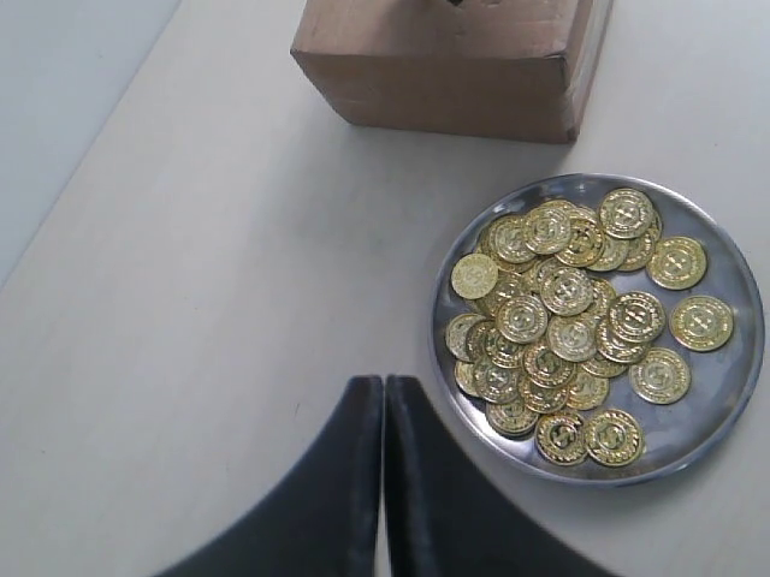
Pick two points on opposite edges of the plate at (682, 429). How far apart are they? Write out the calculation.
True span ≈ 19.9 cm
Opposite edges: (591, 485), (602, 174)
Span in pixels = √((602 − 591)² + (485 − 174)²) = 311 px
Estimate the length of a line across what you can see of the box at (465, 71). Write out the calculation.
True span ≈ 20.3 cm
Opposite edges: (303, 71), (593, 71)
Span in pixels = 593 − 303 = 290 px
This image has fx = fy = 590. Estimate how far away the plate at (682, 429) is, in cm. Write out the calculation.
Distance = focal length × true span / span in pixels = 590 × 19.9 / 311 = 37.8 cm
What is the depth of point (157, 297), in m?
0.539
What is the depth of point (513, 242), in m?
0.414
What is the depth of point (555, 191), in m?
0.414
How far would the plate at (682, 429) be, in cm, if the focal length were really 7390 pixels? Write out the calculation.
Distance = focal length × true span / span in pixels = 7390 × 19.9 / 311 = 472.9 cm
